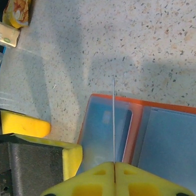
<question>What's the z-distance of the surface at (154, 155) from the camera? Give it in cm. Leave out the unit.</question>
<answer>12.8</answer>
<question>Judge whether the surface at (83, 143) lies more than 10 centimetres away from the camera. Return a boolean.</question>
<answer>True</answer>
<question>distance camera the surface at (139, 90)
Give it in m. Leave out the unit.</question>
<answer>0.164</answer>
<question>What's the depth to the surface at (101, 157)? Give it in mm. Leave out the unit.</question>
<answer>156</answer>
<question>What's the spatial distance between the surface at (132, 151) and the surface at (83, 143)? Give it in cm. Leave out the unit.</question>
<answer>5.4</answer>
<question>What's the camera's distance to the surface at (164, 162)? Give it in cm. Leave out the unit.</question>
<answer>12.1</answer>
